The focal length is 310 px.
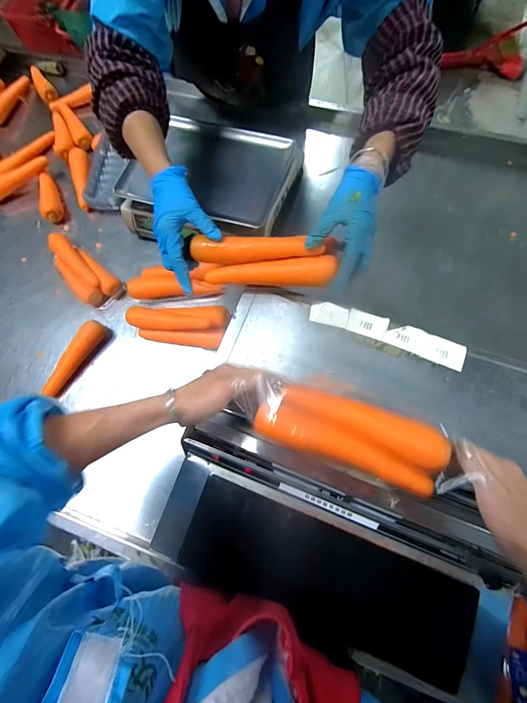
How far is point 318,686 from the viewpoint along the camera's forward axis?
9.68 inches

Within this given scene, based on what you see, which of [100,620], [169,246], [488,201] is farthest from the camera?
[488,201]

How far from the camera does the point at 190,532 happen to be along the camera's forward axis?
0.447m

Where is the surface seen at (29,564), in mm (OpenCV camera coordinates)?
(-161, 146, 211)

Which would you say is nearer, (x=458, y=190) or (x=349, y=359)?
(x=349, y=359)

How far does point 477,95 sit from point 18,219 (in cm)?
234.9

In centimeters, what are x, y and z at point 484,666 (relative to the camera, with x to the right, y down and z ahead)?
(28.7, 40.9, 40.0)

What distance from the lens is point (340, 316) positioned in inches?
18.54

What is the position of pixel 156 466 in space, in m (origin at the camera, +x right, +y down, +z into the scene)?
(-0.298, 0.321, 0.858)

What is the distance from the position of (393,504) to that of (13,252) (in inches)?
38.99

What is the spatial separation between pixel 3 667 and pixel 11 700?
0.015 m

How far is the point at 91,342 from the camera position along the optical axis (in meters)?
0.639

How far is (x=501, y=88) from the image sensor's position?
174.3 cm

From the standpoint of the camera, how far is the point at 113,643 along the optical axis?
0.182 m

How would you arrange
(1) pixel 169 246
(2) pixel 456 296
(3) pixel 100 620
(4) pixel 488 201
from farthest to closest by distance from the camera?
(4) pixel 488 201
(2) pixel 456 296
(1) pixel 169 246
(3) pixel 100 620

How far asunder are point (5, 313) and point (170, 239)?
0.543m

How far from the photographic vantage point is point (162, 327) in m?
0.636

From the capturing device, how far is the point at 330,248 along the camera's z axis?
18.12 inches

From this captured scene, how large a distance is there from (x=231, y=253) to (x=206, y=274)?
0.195ft

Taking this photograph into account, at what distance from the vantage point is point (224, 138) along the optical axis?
699 mm

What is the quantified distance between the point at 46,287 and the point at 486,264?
989 mm

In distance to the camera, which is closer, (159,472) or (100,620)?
(100,620)

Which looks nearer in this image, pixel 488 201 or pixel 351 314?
pixel 351 314
